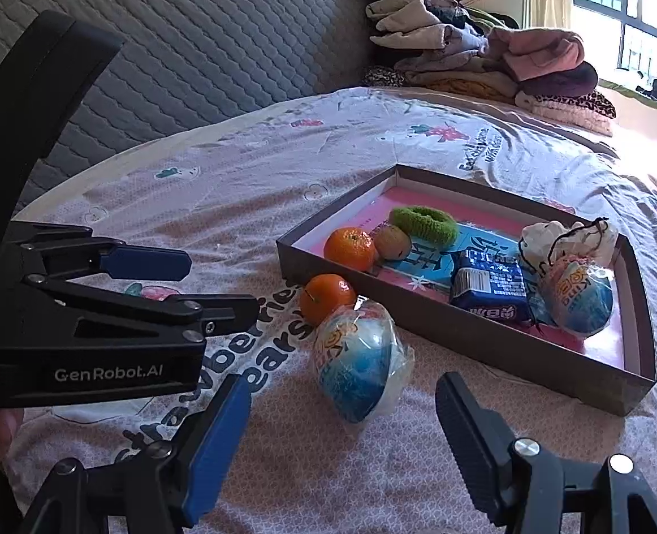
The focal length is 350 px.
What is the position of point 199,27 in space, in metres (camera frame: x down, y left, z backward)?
(-0.614, 0.333, -0.688)

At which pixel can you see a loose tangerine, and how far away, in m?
(328, 298), 0.230 m

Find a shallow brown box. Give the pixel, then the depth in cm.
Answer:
(462, 335), 21.2 cm

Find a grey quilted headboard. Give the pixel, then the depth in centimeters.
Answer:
(180,41), 66.0 centimeters

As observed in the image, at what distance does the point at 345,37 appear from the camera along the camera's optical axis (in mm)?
1136

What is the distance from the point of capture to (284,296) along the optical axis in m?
0.273

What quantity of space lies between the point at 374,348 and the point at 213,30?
0.927m

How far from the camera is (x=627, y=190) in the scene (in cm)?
43.8

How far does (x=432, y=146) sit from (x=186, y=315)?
544mm

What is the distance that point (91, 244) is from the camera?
0.151 meters

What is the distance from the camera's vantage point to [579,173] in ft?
1.596

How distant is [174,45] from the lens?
65.3cm

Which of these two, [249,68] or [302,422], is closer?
[302,422]

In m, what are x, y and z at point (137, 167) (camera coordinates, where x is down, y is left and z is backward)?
(-0.176, 0.330, -0.519)

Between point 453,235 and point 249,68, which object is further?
point 249,68

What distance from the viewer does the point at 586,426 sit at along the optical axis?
15.6 cm

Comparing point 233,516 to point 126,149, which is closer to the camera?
point 233,516

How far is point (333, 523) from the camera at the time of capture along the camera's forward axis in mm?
133

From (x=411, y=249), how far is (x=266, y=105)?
2.694ft

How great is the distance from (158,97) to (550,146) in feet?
2.855
